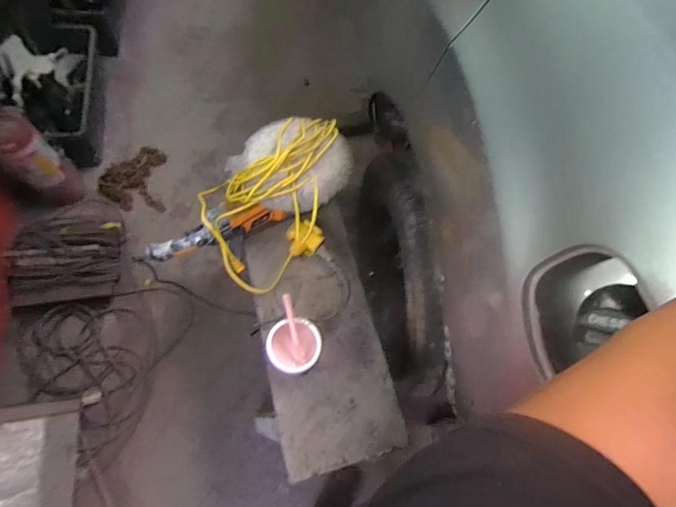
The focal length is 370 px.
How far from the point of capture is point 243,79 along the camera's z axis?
176.7 cm

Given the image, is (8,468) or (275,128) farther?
(8,468)

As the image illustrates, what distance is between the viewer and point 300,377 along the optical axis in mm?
760

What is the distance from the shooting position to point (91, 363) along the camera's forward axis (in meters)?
1.236

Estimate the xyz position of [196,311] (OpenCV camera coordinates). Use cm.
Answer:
(-52.3, 21.4, 137.0)

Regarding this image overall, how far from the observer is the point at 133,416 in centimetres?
123.7

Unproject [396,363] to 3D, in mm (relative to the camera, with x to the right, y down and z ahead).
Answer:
(164, 306, 1033)

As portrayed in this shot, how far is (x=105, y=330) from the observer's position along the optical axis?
49.70 inches

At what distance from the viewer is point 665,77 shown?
0.314 m

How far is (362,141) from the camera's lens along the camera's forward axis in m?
1.467

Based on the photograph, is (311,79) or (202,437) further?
(311,79)

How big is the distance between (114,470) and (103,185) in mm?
1033

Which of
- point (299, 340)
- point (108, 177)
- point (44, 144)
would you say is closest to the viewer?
point (299, 340)

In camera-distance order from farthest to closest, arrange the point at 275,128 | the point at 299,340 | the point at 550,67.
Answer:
the point at 275,128, the point at 299,340, the point at 550,67

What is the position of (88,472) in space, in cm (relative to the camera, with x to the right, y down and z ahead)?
(-78.2, 68.6, 116.2)

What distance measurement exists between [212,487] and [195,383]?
1.113 feet

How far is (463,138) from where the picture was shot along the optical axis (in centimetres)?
70.6

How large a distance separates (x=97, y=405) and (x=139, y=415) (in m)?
0.132

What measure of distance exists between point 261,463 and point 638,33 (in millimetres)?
1391

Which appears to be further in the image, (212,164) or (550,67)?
(212,164)

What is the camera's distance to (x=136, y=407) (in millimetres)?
1239

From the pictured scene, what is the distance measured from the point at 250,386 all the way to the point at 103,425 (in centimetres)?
47.1

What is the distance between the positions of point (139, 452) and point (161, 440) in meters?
0.071
